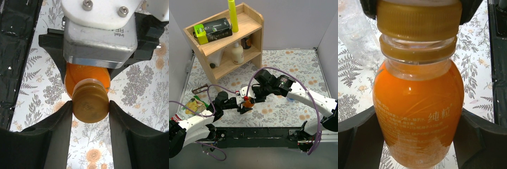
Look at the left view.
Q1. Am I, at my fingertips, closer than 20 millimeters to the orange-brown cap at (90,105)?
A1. Yes.

